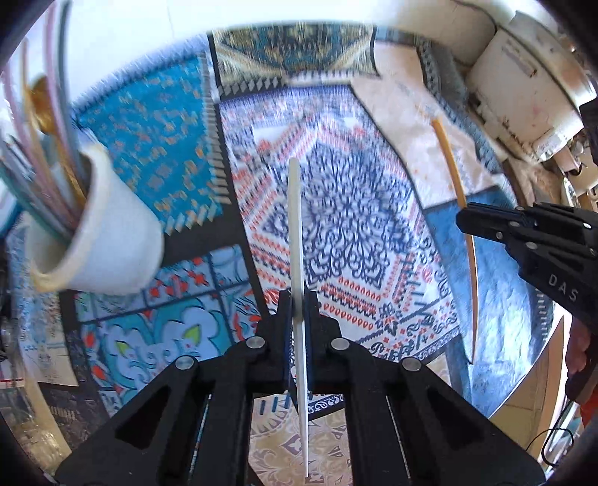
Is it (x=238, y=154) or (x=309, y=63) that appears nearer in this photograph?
(x=238, y=154)

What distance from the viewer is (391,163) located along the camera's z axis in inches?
8.35

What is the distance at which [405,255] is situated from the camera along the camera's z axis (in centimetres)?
19.0

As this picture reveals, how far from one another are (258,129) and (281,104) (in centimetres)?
4.5

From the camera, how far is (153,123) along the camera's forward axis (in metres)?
0.200

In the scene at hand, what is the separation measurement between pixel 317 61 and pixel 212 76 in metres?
0.149

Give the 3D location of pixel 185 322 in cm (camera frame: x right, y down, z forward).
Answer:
(-8.7, 6.3, 15.3)

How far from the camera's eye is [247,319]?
0.525 ft

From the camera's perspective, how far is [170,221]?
17.3 centimetres

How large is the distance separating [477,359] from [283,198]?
0.875 ft

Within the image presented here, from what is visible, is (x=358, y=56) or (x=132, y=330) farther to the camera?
(x=358, y=56)

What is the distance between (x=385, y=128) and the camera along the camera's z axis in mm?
231

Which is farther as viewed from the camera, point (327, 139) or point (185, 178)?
point (327, 139)

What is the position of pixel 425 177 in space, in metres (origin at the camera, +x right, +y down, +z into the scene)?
(0.138, -0.069, 0.217)

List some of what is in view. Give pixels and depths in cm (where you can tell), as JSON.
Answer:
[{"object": "white appliance", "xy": [523, 75]}, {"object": "white cup", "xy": [108, 239], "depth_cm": 9.2}, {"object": "yellow chopstick", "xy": [454, 168]}, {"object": "patterned cloth", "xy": [354, 231], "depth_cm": 19.0}, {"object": "white chopstick", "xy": [296, 231]}]

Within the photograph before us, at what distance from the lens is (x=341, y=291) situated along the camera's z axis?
0.574 ft

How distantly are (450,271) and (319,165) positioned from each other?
0.544 ft

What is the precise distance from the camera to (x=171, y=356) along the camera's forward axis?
0.468ft
